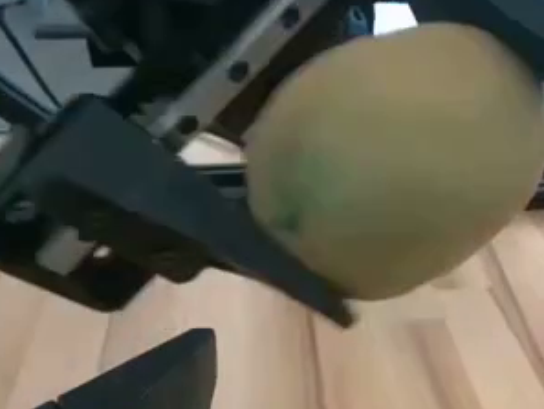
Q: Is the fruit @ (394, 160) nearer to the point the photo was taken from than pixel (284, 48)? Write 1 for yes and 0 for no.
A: 1
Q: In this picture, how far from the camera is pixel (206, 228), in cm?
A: 13.0 cm
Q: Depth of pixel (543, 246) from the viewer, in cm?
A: 47.3 cm
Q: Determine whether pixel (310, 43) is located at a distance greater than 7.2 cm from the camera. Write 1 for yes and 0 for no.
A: 1
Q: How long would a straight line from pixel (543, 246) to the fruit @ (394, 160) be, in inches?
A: 16.8 in
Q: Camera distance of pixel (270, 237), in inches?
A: 4.8 in
